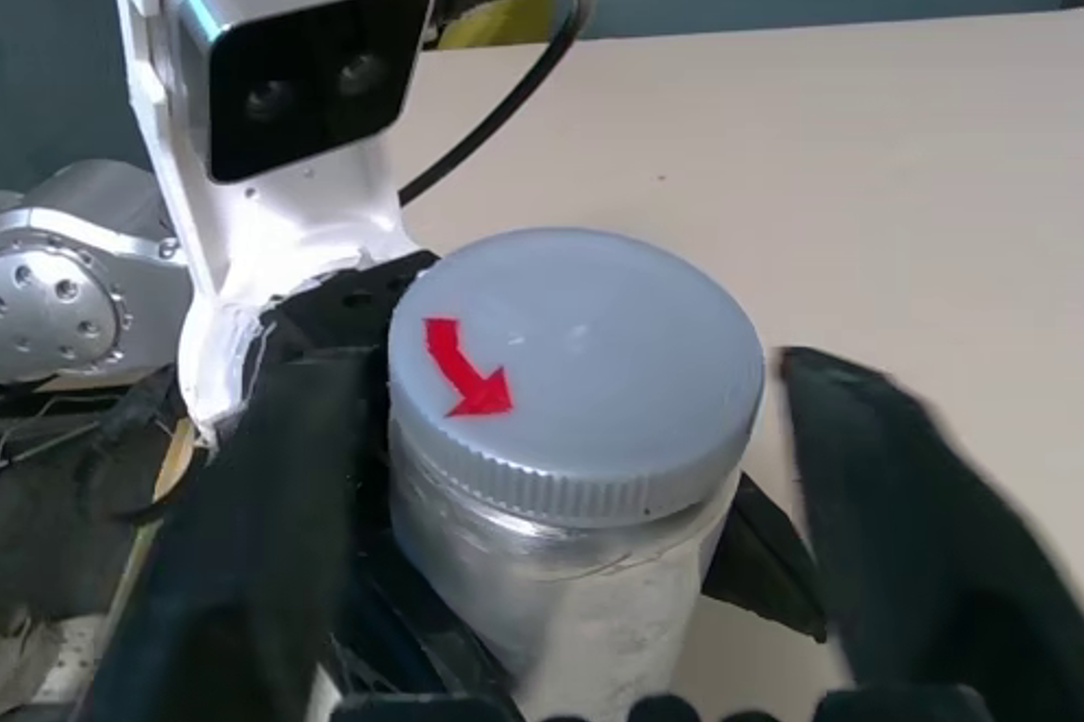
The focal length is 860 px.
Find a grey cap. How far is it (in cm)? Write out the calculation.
Location: (579, 378)
Endpoints: (390, 327), (751, 423)
Apparent size = √((751 − 390)² + (423 − 327)²) = 374 px
Real size ≈ 5.2 cm
Depth = focal length × real size ÷ apparent size = 860 × 5.2 ÷ 374 = 12.0 cm
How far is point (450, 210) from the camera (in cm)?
52.7
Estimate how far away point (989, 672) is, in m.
0.078
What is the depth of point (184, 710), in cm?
7.1
